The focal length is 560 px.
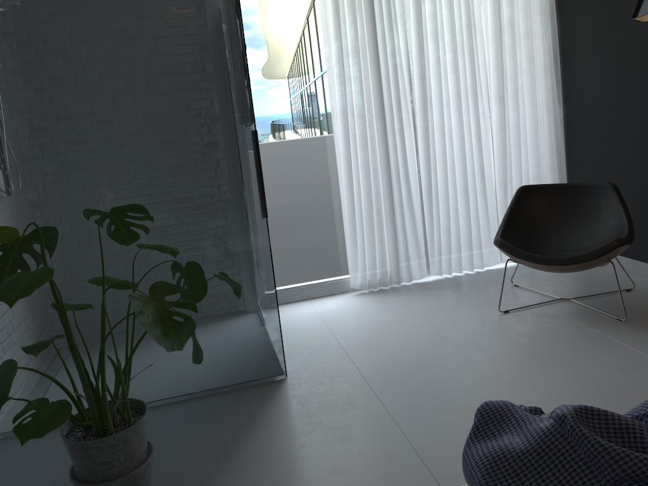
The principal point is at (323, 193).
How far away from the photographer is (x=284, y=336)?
3.43 metres

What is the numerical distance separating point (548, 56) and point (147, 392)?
11.7 ft

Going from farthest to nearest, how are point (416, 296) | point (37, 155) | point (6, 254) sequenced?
point (416, 296) → point (37, 155) → point (6, 254)

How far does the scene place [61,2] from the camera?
2461 mm

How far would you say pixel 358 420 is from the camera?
7.82 ft

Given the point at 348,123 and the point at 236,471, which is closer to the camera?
the point at 236,471

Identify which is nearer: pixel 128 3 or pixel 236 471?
pixel 236 471

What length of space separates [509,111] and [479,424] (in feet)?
11.1

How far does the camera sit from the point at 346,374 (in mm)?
2819

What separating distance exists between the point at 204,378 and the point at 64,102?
1.46 meters

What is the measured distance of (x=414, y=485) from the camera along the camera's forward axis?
75.9 inches

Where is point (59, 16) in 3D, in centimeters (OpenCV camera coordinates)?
(-117, -78, 246)

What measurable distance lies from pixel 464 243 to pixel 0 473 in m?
3.22

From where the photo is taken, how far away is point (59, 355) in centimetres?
214

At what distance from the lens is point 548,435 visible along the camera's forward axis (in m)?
1.08

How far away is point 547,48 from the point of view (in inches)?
166

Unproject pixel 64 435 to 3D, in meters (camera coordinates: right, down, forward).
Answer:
(-0.95, 0.88, 2.04)

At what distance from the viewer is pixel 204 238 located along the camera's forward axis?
270cm

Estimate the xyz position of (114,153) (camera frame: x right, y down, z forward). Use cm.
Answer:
(-97, -18, 257)

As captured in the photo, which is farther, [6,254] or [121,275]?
[121,275]

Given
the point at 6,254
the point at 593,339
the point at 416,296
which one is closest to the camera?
the point at 6,254

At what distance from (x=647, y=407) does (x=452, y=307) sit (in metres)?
2.33

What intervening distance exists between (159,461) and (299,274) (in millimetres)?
1999
